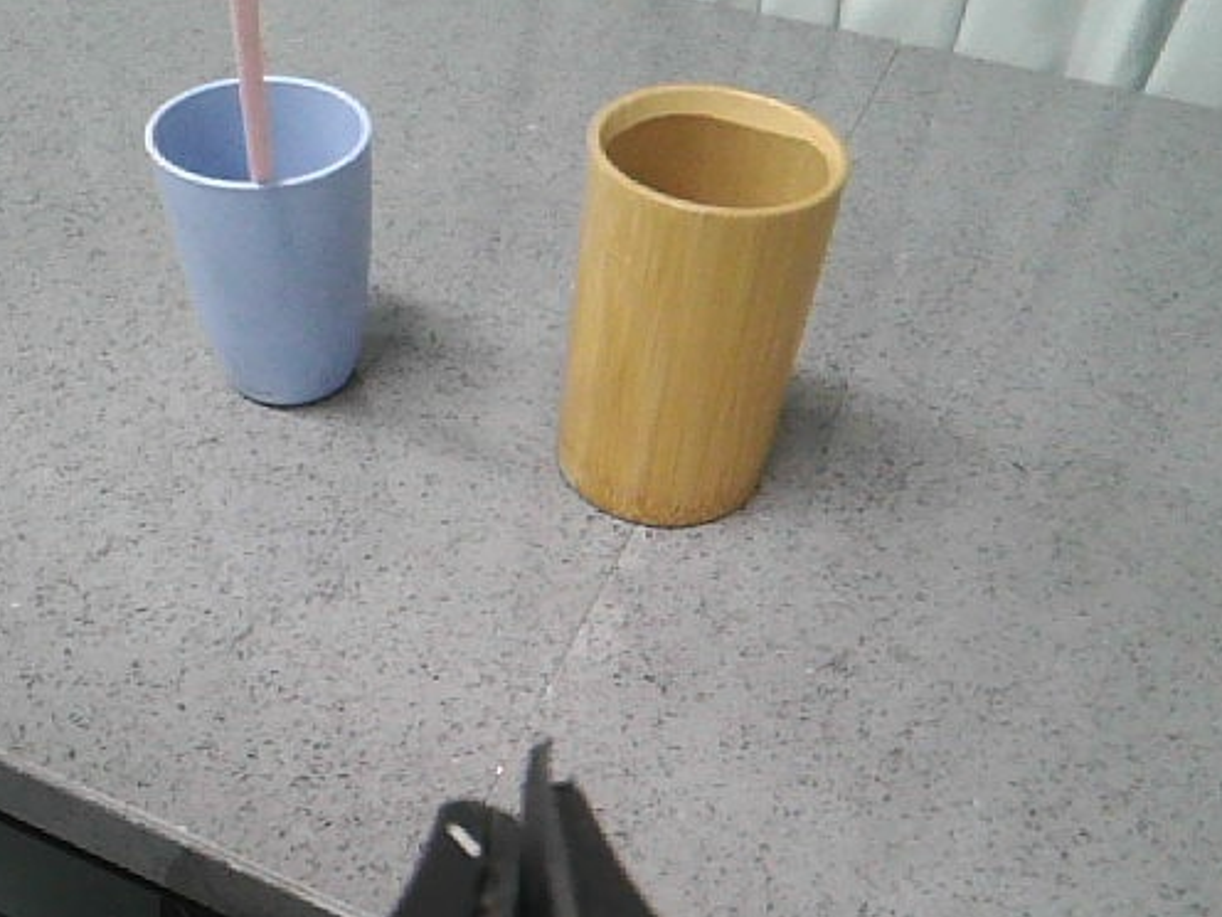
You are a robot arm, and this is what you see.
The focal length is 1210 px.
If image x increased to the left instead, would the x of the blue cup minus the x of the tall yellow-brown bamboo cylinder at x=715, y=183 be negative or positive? Positive.
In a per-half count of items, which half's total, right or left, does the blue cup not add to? Right.
